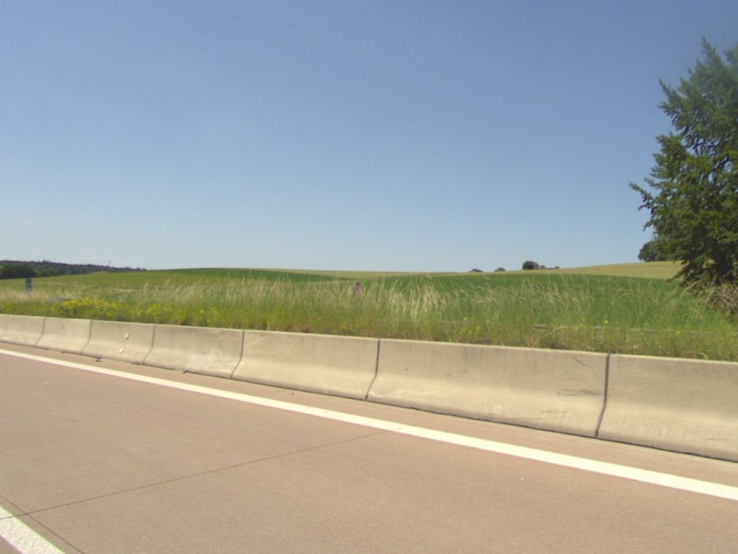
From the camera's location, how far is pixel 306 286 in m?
11.1

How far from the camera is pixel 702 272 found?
1530 inches

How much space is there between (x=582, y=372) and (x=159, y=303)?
12.0 meters

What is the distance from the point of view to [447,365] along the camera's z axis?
800cm

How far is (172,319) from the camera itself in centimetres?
1435

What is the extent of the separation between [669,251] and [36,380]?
32.7 metres

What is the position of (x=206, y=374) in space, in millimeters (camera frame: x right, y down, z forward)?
(-2829, 1679, 12125)

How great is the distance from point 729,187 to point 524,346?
3607cm

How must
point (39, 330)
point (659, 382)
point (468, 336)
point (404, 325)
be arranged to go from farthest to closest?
point (39, 330)
point (404, 325)
point (468, 336)
point (659, 382)

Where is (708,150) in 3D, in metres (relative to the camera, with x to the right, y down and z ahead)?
(20.32, -7.40, 36.90)

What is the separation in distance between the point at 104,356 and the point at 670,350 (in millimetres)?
12992

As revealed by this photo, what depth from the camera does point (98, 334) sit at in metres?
16.5

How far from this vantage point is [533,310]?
25.1 ft

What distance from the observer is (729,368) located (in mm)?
5452

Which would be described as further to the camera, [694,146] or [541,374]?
[694,146]

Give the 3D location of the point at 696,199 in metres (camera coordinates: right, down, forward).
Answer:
(18.62, -4.28, 35.17)

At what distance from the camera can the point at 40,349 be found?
62.2 ft

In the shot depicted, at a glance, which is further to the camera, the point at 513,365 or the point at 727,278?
the point at 727,278

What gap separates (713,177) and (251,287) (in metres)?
30.5

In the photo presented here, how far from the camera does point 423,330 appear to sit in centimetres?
885

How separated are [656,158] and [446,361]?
121 ft

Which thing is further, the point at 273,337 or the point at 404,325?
the point at 273,337

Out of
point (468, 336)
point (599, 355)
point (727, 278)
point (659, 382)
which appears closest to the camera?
point (659, 382)
